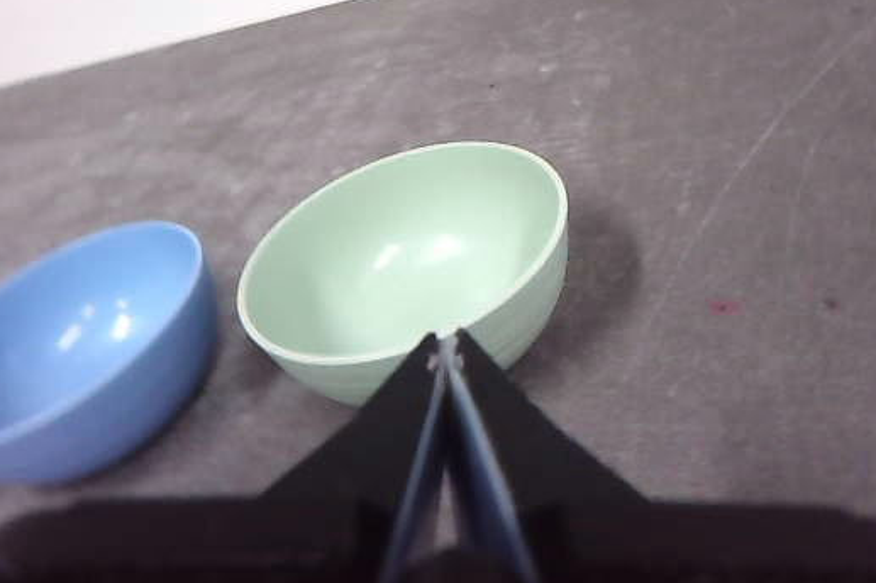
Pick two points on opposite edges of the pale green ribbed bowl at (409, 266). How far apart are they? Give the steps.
Real span: about 12.6 cm
Opposite edges: (238, 316), (567, 230)
Span in pixels = sqrt((567 - 238)^2 + (316 - 230)^2) = 340 px
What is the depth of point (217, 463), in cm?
31.2
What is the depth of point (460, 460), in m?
0.107
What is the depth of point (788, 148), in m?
0.363
